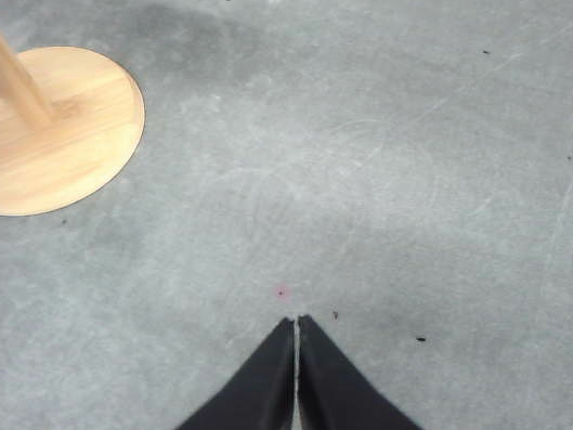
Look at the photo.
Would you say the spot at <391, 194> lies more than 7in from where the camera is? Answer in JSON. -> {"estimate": true}
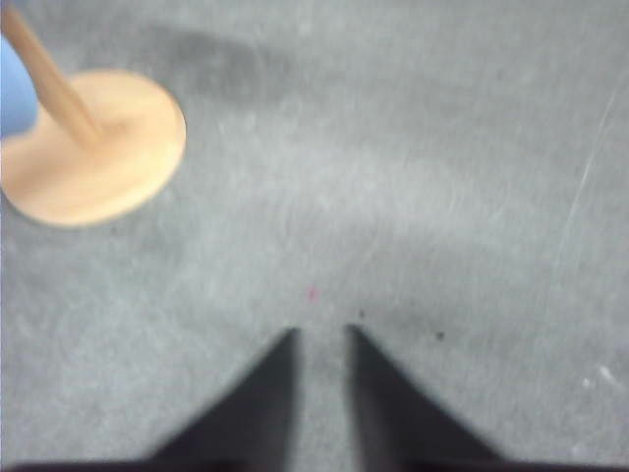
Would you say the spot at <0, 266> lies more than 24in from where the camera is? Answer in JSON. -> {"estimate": false}
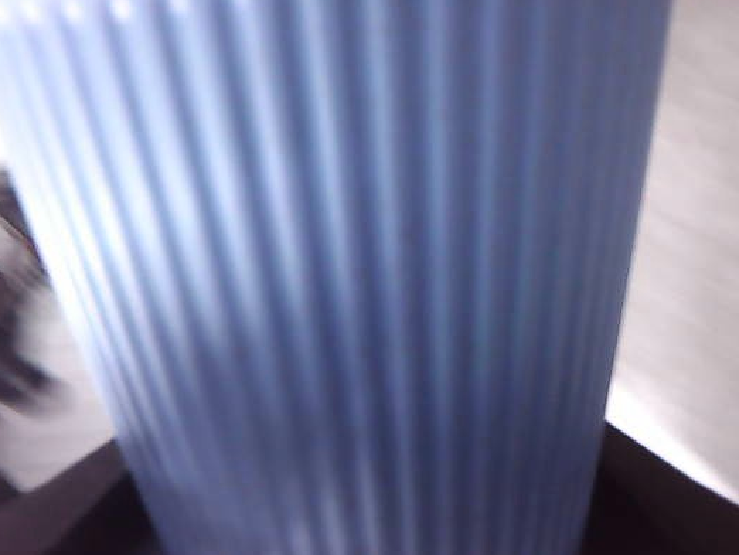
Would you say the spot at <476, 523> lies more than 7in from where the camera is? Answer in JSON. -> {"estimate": false}
